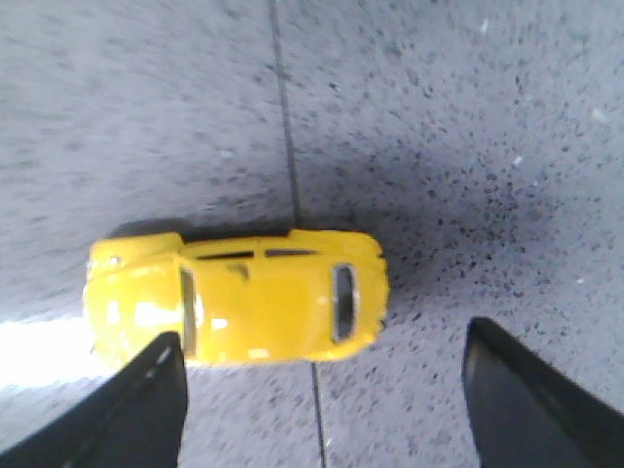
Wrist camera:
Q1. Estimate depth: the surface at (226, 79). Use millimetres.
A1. 200 mm

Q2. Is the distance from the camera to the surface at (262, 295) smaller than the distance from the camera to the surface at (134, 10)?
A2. yes

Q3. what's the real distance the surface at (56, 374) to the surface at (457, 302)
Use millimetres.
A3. 151 mm

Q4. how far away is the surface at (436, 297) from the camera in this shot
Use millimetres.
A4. 217 mm

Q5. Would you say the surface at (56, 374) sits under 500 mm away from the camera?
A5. yes

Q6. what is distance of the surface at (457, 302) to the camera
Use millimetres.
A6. 218 mm

